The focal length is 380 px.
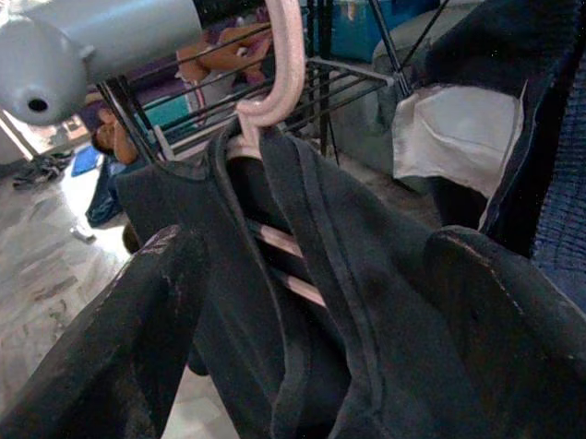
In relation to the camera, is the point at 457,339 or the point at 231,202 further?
the point at 231,202

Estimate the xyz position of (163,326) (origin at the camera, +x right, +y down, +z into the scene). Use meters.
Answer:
(-0.024, 0.020, 0.068)

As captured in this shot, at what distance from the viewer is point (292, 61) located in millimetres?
121

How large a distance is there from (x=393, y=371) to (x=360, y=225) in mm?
57

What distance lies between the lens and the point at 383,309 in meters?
0.135

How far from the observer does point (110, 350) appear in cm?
5.5

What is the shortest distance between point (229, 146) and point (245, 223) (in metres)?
0.036

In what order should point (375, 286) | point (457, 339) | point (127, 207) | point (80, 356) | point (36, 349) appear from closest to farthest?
point (80, 356) → point (457, 339) → point (375, 286) → point (127, 207) → point (36, 349)

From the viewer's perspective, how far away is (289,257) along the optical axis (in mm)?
174

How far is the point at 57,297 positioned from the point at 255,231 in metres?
1.416

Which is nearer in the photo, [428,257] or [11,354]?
[428,257]

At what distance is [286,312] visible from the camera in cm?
18.5

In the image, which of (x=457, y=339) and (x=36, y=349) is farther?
(x=36, y=349)

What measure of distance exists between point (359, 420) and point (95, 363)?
13.2 centimetres

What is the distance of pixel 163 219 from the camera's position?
0.680 feet

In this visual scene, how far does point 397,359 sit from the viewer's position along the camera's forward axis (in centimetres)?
13.9

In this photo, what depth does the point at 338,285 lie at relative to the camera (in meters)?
0.137

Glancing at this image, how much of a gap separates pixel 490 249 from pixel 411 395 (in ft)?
0.292

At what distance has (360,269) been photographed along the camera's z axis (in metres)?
0.135

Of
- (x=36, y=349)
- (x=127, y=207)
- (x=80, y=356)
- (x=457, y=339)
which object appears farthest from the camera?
(x=36, y=349)

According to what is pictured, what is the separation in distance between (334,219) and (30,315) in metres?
1.493

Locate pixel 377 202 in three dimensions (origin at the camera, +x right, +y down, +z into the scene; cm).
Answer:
(3.0, -0.6, 13.3)

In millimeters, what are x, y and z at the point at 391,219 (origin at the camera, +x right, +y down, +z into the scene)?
(35, 0, 131)
